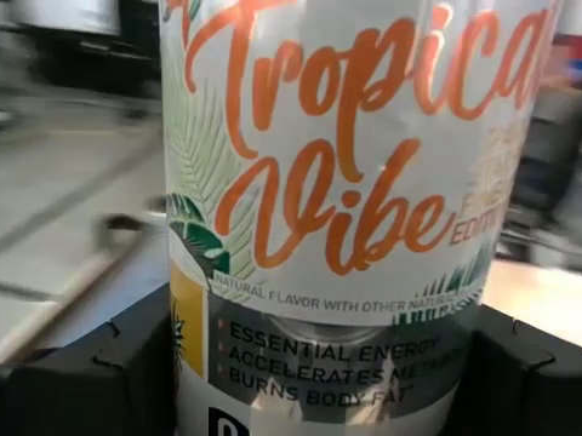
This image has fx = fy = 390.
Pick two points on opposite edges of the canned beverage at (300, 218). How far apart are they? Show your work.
Actual size: about 5.3 cm
Endpoints: (167, 218), (502, 218)
Apparent size = 502 - 167 = 335 px
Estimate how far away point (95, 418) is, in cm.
5.3
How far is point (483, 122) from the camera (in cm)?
5.2
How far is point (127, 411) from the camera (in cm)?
6.2
